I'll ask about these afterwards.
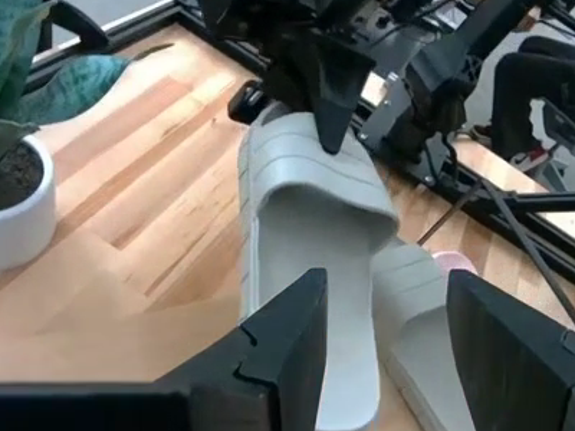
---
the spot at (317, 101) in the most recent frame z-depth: 32 cm.
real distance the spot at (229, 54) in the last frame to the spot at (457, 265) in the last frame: 43 cm.
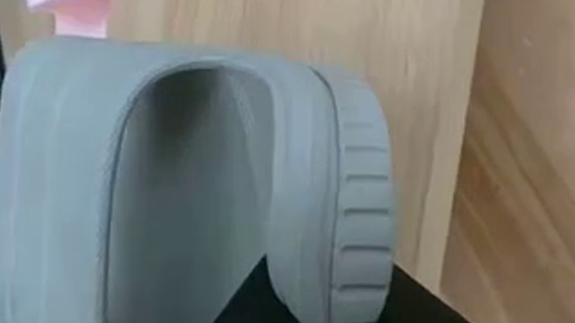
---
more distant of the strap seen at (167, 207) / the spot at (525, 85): The spot at (525, 85).
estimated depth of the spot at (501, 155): 19 cm.
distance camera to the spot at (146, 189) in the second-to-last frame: 50 cm.
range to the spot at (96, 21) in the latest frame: 35 cm.
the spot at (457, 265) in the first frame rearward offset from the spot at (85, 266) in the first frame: 11 cm.
